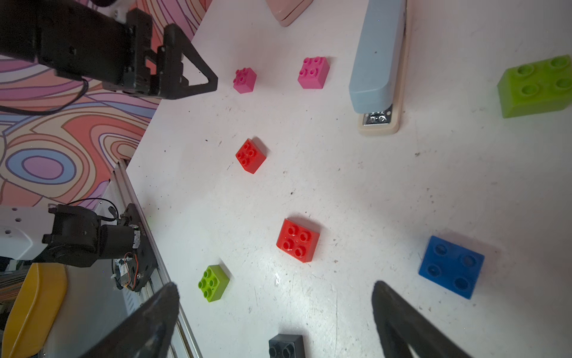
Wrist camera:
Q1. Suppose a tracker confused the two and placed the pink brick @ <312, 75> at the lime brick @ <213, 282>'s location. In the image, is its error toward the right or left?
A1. left

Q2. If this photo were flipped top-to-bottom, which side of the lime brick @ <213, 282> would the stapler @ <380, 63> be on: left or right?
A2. right

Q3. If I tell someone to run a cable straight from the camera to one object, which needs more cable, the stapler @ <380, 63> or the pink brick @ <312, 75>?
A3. the pink brick

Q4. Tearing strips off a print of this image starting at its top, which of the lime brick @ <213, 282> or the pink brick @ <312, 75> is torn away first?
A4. the pink brick

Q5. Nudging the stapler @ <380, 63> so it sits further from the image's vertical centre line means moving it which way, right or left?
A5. right

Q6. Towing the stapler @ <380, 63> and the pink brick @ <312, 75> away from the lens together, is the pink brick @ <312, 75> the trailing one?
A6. no

